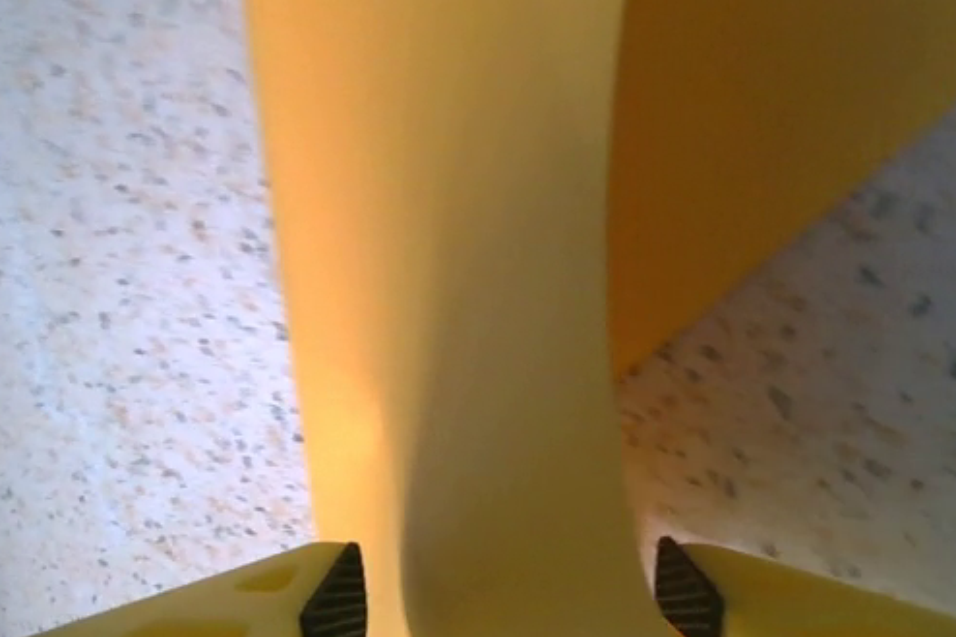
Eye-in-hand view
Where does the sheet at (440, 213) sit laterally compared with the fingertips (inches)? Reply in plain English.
0.4 in to the left, roughly.

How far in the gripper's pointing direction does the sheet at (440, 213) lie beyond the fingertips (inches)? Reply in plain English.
Roughly 1.3 in ahead of the tips.

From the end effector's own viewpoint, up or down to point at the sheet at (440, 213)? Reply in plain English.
Head up to aim at the sheet at (440, 213).

